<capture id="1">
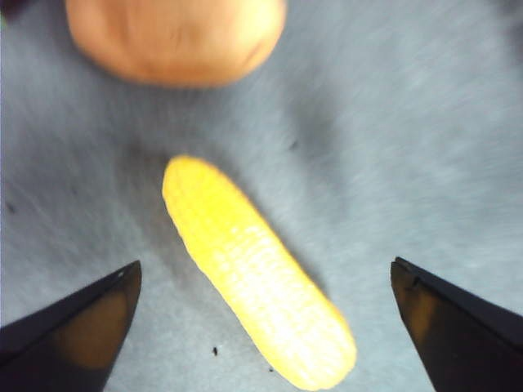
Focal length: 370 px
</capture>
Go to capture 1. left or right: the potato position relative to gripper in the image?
Left
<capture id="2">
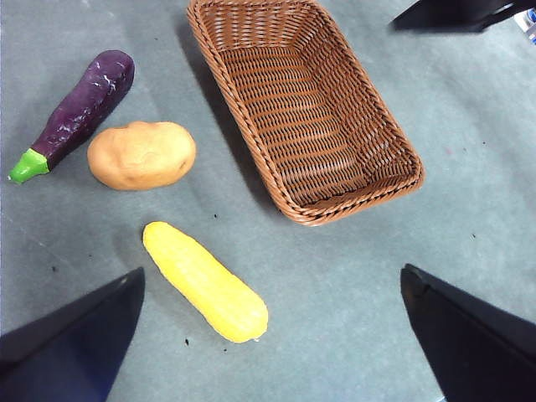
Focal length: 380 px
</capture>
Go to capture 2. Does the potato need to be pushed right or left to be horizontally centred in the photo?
Right
